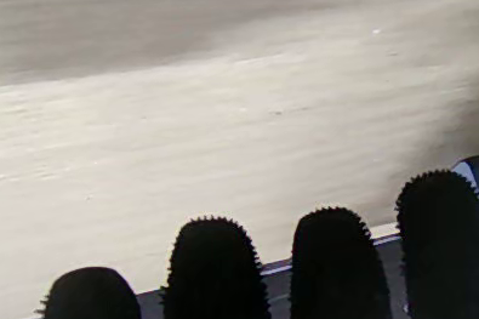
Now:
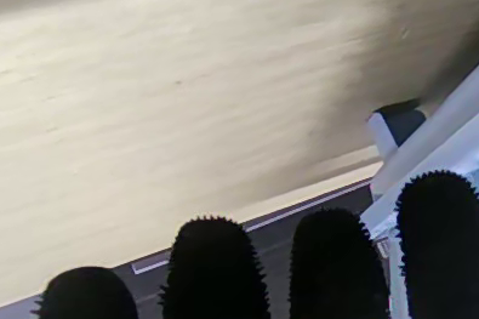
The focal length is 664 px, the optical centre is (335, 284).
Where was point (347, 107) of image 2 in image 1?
[436, 153]
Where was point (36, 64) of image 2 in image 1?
[140, 81]
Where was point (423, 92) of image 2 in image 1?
out of view
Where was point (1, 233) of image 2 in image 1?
[65, 248]
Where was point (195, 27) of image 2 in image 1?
[311, 58]
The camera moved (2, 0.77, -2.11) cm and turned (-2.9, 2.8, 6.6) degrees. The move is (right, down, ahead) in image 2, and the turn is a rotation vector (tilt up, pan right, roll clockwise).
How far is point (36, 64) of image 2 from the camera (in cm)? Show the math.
Match in image 1: (140, 81)
Lens distortion: small
With the camera's turn undone = (140, 81) rotated by (2.9, -2.8, -6.6) degrees = (76, 67)
Parallax in x = 76 - 36 = 40 px
Pixels from centre = 76 - 335 = -259 px
Depth = (focal length · move right - pixels from centre · move ahead) / parallax = (664 · 2 - (-259) · (-2.11)) / 40 = (1328 - 546.49) / 40 = 781.51 / 40 = 19.5 cm
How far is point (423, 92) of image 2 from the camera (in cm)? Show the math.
Match in image 1: out of view, so can't triangulate
Depth by eye ≈ 39.0 cm
